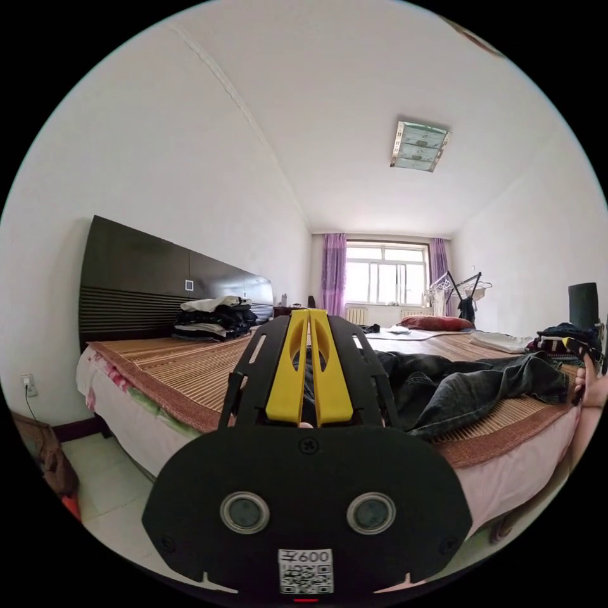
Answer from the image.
<question>What is the distance between the camera and point (217, 383)? No need to be exact.</question>
<answer>0.4 meters.</answer>
<question>What is the distance between the camera and point (368, 235)? No need to be exact.</question>
<answer>4.8 meters.</answer>
<question>How far is point (400, 375) from me, looking through this camera? No need to be exact.</question>
<answer>0.4 meters.</answer>
<question>Find the depth of point (232, 198). No need to be exact.</question>
<answer>1.7 meters.</answer>
<question>camera to point (389, 194) distance pls
No need to be exact.</question>
<answer>3.0 meters.</answer>
<question>Point (381, 247) — depth? No need to be exact.</question>
<answer>4.9 meters.</answer>
